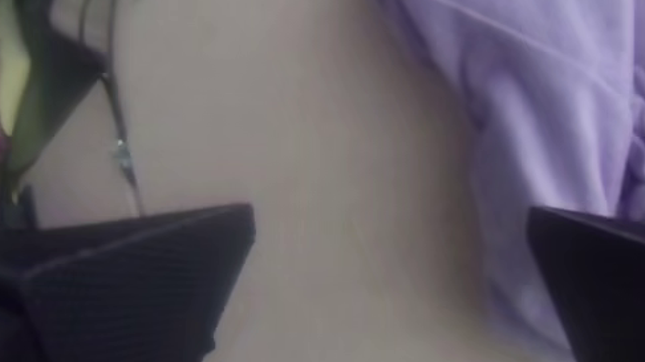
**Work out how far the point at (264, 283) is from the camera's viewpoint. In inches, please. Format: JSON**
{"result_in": 12.0}

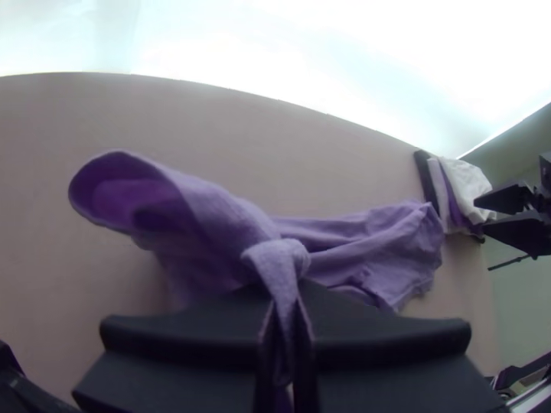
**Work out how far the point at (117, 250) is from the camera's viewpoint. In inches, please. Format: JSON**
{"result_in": 8.9}

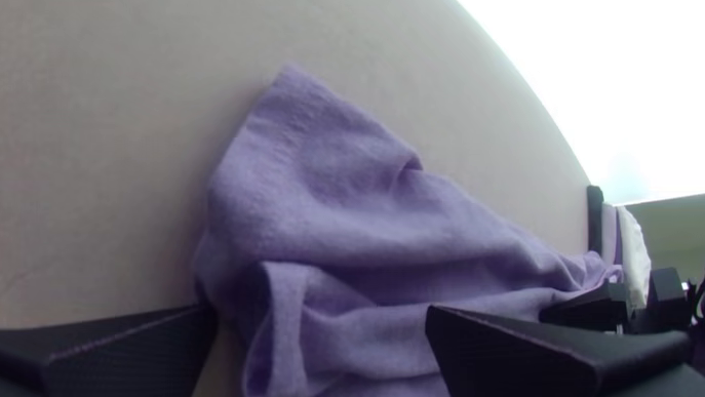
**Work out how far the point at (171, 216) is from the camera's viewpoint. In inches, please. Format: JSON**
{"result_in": 4.2}

